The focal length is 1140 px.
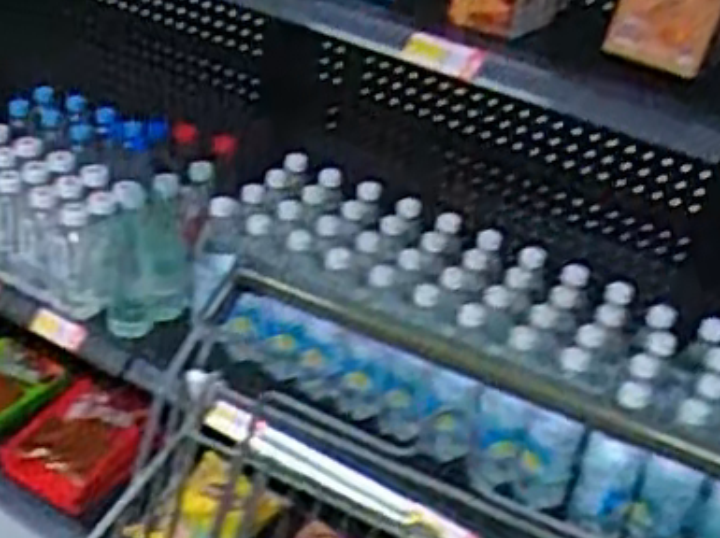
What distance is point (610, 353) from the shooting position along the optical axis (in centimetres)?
137.7

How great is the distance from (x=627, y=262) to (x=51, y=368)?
0.962 metres

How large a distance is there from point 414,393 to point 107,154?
0.565 metres

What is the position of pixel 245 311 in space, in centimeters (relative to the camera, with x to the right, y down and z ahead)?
(-15.0, 5.5, 149.3)

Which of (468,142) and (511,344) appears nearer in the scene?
(511,344)

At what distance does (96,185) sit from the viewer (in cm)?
159.5

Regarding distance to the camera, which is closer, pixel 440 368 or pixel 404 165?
pixel 440 368

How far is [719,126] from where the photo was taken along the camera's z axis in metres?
1.378

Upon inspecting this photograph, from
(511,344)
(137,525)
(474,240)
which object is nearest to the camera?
(137,525)

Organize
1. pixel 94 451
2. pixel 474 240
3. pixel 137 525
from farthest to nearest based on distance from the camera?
pixel 94 451 > pixel 474 240 > pixel 137 525

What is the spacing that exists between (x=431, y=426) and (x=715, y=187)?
45.6cm

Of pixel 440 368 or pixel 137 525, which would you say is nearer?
pixel 137 525

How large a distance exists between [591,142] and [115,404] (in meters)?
0.818

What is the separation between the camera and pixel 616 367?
136.8cm

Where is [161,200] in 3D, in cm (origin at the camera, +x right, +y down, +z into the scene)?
(-27.9, -9.6, 158.9)

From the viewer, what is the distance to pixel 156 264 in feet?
5.262

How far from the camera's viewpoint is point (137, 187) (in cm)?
156.3

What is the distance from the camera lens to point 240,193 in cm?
159.2

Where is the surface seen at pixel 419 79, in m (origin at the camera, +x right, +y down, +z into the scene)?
(0.081, -0.259, 1.555)

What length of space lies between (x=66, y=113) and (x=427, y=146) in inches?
20.99

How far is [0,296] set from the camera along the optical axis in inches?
65.75

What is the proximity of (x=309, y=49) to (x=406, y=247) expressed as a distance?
0.325 metres

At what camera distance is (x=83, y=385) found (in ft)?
5.763
